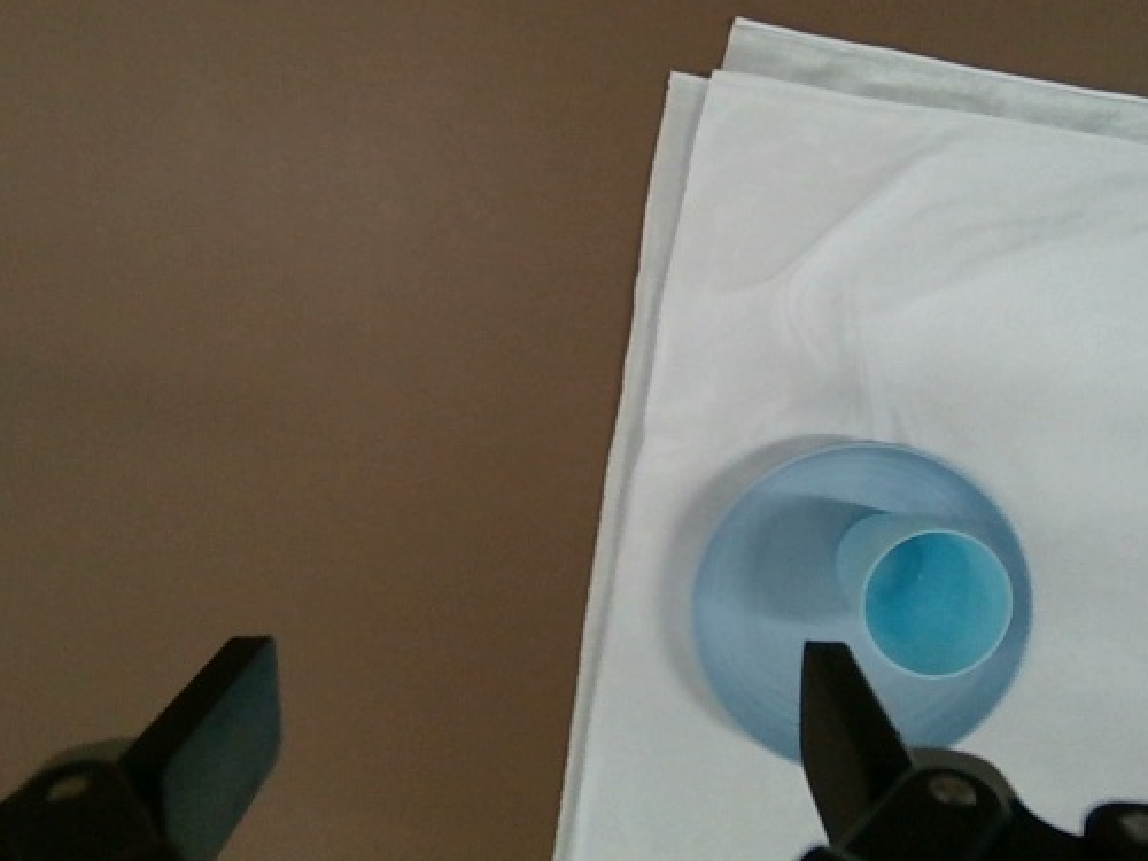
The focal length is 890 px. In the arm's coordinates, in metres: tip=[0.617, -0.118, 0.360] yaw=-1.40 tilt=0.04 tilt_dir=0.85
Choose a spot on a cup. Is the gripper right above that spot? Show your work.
Cup: at (937, 600)
Spot straight below the gripper: (593, 428)
Offset right in the image ≈ 0.190 m
Offset up in the image ≈ -0.096 m
Image right, in the arm's axes = (cos(yaw), sin(yaw)) = (cos(-1.40), sin(-1.40)) = (0.170, -0.985)
Image up, in the arm's axes = (-sin(yaw), cos(yaw)) = (0.985, 0.170)
Move = offset right × image right + offset up × image up = 0.190 × (0.170, -0.985) + (-0.096) × (0.985, 0.170) = (-0.062, -0.203) m
Target = tip + move = (0.617, -0.118) + (-0.062, -0.203) = (0.555, -0.321) m
Length of the move = √((-0.062)² + (-0.203)²) = 0.212 m
Lined up (within 0.02 m)? 0.212 ≥ 0.02, so no
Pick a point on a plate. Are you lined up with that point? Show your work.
Plate: at (768, 600)
Spot straight below the gripper: (593, 428)
Offset right in the image ≈ 0.100 m
Offset up in the image ≈ -0.102 m
Image right, in the arm's axes = (cos(yaw), sin(yaw)) = (cos(-1.40), sin(-1.40)) = (0.170, -0.985)
Image up, in the arm's axes = (-sin(yaw), cos(yaw)) = (0.985, 0.170)
Move = offset right × image right + offset up × image up = 0.100 × (0.170, -0.985) + (-0.102) × (0.985, 0.170) = (-0.083, -0.116) m
Target = tip + move = (0.617, -0.118) + (-0.083, -0.116) = (0.534, -0.234) m
Length of the move = √((-0.083)² + (-0.116)²) = 0.143 m
Lined up (within 0.02 m)? 0.143 ≥ 0.02, so no
